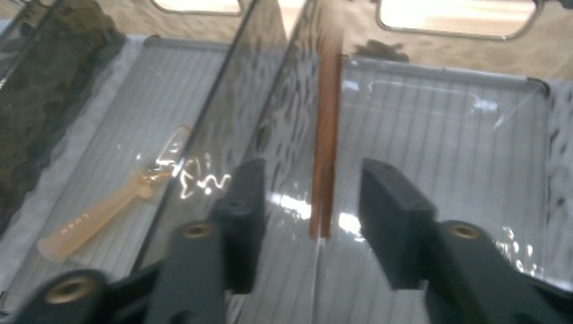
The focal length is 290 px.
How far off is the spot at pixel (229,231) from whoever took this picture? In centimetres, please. roughly 7.5 cm
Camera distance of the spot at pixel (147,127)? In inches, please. roughly 9.6 in
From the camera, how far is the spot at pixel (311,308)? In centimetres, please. roughly 16.9 cm
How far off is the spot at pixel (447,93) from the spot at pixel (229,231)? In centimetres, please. roughly 19.6 cm
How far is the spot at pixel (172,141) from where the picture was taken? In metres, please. roughly 0.231 m
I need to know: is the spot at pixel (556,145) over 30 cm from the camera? no
